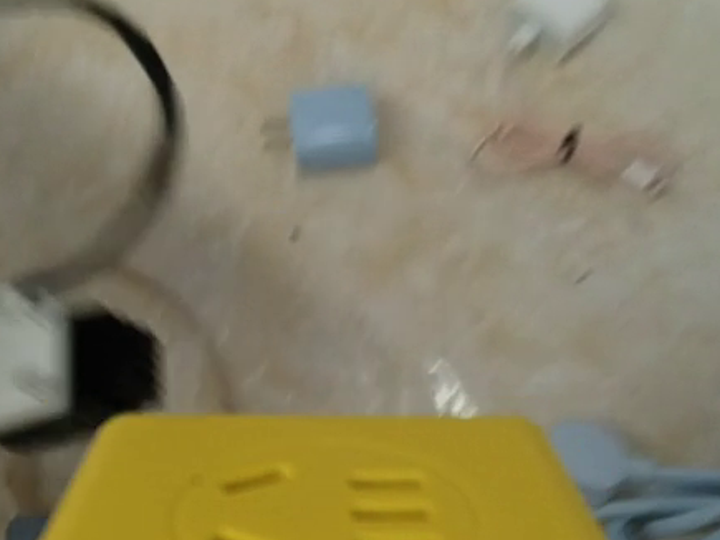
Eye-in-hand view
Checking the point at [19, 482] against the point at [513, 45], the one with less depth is the point at [19, 482].
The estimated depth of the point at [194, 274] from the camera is 16.3 inches.
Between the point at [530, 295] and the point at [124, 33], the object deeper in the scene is the point at [124, 33].
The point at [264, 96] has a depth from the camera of 18.3 inches.
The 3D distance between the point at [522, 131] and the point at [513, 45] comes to 2.3 inches.
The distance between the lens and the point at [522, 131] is 17.8 inches.
